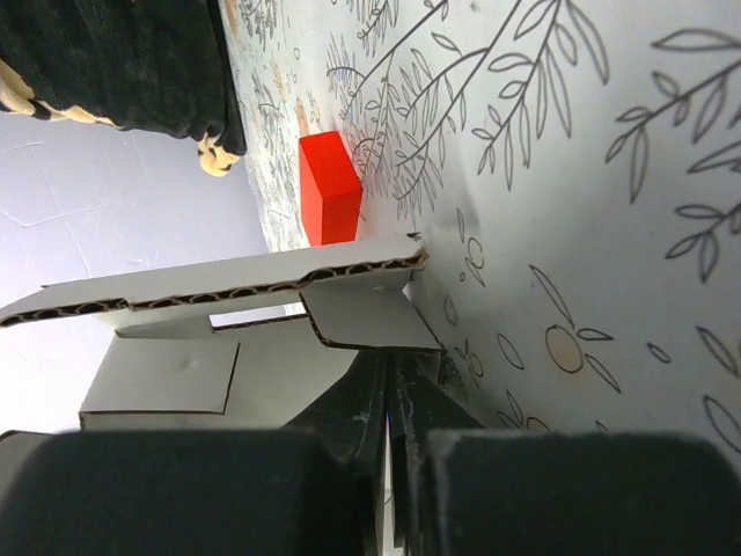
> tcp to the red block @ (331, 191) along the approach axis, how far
around 4 cm
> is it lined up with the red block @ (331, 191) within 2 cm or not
no
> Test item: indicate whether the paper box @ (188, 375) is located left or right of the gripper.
left
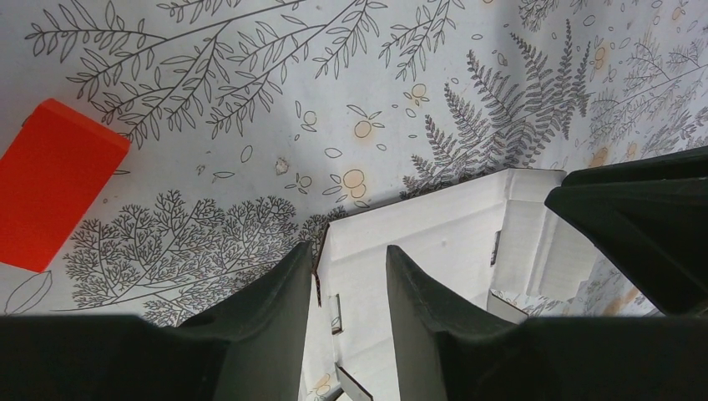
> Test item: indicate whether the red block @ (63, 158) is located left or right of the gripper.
left
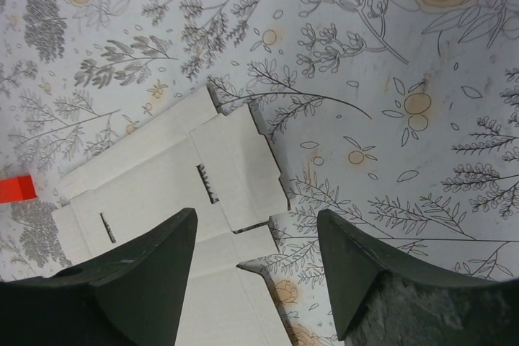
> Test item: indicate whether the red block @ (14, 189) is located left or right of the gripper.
left
